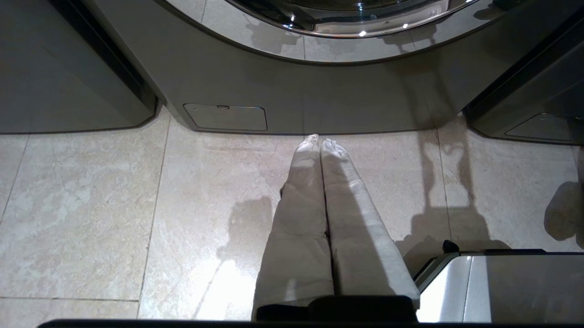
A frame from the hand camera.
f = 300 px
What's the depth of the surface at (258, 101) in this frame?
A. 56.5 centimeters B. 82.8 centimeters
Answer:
A
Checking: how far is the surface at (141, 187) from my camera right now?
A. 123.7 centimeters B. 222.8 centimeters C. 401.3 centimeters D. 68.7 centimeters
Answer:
D
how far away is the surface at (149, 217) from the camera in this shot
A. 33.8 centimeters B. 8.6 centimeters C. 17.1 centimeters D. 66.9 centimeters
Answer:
D
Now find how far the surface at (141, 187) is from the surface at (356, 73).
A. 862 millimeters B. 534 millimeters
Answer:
B
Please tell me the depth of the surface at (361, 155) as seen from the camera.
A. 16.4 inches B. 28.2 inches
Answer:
B
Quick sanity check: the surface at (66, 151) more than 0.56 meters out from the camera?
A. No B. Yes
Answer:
B
